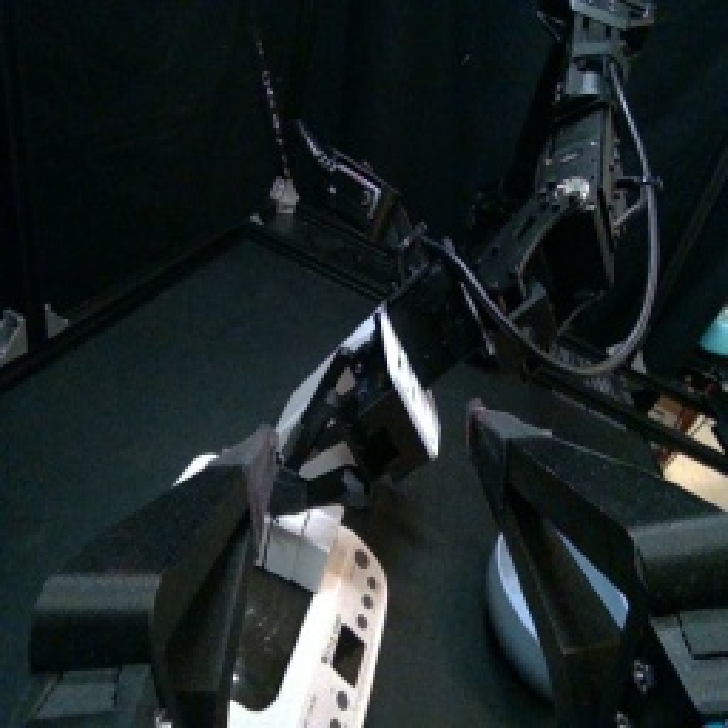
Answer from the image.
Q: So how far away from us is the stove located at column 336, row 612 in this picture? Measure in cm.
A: 33.0 cm, roughly.
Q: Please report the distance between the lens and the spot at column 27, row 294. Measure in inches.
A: The camera is 17.3 in from the spot at column 27, row 294.
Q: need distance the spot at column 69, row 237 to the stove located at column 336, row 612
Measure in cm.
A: I get 43.1 cm.
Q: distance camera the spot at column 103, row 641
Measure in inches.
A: The camera is 2.7 in from the spot at column 103, row 641.
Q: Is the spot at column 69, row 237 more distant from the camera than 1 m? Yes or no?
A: no
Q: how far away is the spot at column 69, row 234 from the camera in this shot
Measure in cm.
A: 49.5 cm or so.
